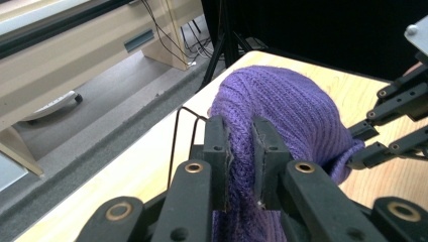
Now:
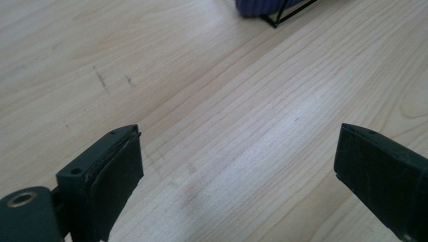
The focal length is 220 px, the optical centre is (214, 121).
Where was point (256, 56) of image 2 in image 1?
out of view
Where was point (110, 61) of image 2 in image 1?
out of view
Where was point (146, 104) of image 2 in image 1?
out of view
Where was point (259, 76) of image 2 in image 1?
out of view
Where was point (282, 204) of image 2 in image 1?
out of view
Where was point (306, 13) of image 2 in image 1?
out of view
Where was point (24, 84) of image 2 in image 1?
out of view
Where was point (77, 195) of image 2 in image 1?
on the gripper
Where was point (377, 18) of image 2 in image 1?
out of view
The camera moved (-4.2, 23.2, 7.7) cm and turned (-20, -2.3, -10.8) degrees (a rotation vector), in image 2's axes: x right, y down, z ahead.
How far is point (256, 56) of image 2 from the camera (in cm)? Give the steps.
In image 1: out of view, so can't triangulate
Estimated depth ≈ 19.7 cm
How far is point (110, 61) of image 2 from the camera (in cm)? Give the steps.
In image 1: out of view, so can't triangulate
Estimated depth ≈ 20.9 cm
